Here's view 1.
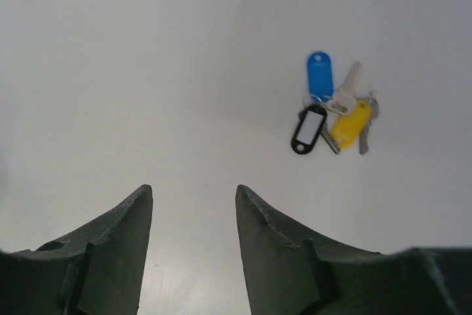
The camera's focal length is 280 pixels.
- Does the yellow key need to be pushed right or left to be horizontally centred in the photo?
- Left
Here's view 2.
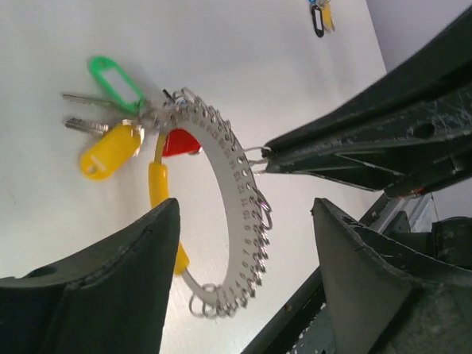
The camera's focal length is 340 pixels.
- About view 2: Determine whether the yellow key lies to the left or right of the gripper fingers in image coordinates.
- Left
